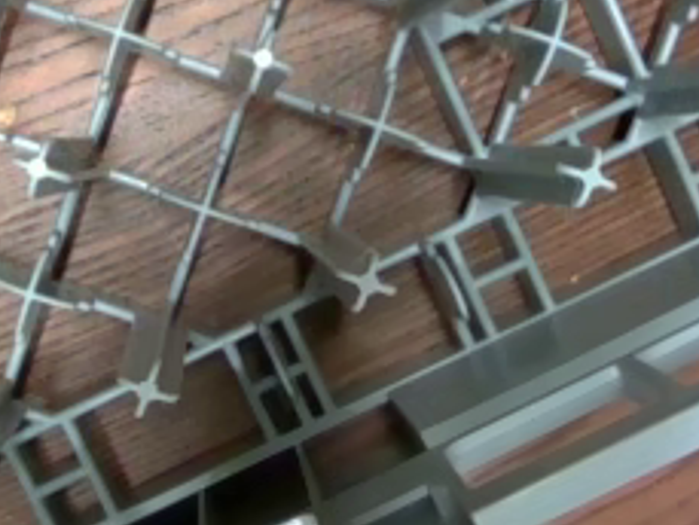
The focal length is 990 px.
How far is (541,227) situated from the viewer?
1.016 ft

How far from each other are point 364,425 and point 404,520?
6.7 cm

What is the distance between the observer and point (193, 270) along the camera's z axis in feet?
0.96

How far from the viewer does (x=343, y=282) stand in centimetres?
28.6

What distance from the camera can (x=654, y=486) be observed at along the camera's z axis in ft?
1.09

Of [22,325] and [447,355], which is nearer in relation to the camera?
[22,325]

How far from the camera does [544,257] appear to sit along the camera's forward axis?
31.1 cm

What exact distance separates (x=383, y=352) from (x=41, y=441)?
10.6 cm

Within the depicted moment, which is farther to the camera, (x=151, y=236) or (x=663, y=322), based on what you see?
(x=151, y=236)

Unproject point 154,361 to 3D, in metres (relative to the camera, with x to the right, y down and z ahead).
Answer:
(-0.053, 0.027, 0.265)

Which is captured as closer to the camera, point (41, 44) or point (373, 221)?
point (41, 44)

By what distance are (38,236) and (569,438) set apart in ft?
0.51

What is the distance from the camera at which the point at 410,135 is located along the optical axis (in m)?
0.29

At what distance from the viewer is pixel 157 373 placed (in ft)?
0.86

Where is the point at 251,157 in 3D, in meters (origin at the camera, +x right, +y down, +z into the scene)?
(-0.029, -0.031, 0.291)

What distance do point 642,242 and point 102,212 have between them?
0.539 ft

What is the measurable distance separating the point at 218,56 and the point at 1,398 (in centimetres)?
11.6

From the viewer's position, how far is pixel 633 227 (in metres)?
0.32

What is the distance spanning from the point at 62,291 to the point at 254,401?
0.07m

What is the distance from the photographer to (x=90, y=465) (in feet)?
0.95

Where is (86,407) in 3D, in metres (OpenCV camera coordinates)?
(-0.077, 0.042, 0.285)
